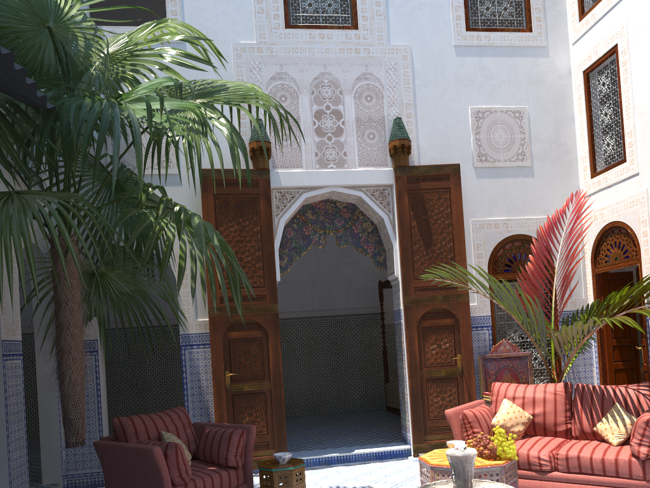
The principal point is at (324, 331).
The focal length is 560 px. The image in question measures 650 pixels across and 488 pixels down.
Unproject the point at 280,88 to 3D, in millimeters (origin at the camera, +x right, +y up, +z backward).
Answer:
(-383, 2081, -4762)

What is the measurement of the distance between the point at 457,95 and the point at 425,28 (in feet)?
2.17

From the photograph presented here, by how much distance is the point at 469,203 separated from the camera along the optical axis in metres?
4.98

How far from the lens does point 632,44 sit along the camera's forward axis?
436cm

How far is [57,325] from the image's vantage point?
3287mm

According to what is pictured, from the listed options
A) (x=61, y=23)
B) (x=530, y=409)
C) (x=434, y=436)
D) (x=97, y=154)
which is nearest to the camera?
(x=97, y=154)

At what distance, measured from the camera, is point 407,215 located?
15.8 feet

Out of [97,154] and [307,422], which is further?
[307,422]

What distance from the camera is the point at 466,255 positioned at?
4.96 metres

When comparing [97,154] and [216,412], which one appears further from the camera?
[216,412]

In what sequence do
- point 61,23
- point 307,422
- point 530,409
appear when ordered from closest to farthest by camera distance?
point 61,23
point 530,409
point 307,422

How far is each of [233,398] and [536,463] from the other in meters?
2.36

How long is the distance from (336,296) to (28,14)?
5157mm

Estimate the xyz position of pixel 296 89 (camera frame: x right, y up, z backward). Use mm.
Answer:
(-243, 2079, -4781)

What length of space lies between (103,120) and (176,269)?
2148 mm

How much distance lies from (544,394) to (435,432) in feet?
4.11

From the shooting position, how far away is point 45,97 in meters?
2.31

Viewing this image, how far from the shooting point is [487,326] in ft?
16.3

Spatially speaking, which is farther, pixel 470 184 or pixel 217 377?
pixel 470 184

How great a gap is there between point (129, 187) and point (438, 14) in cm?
318

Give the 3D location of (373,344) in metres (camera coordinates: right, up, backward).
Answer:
(0.67, -0.18, -7.64)

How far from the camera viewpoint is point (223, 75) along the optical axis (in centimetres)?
471

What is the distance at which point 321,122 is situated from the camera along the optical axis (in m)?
4.81
